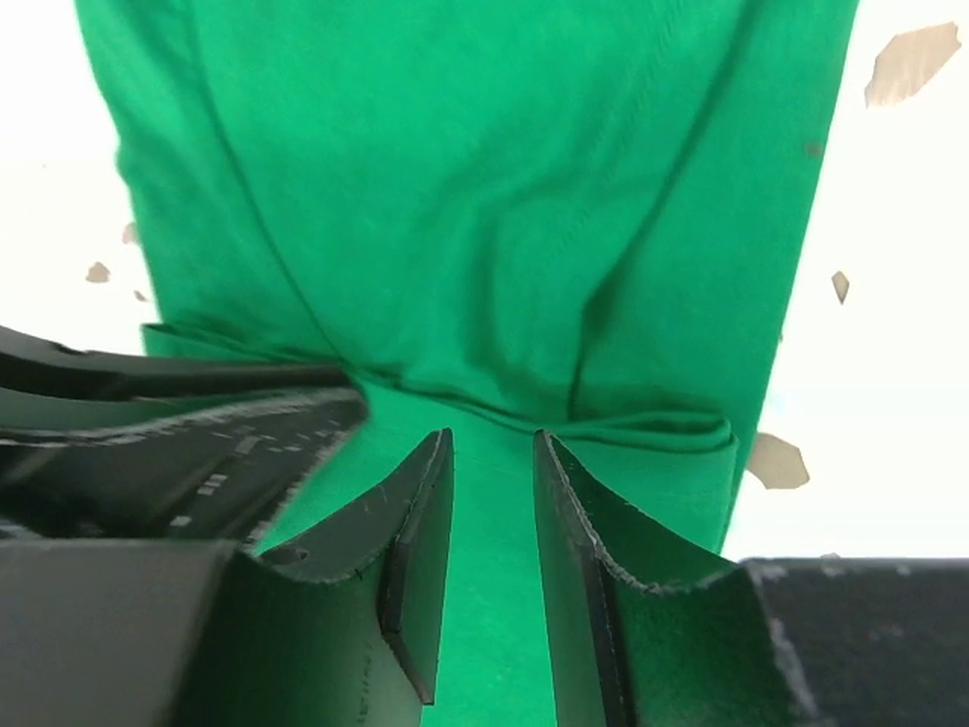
The gap between the jaw tips and the green t-shirt located at (526, 211) is about 2.6 inches.
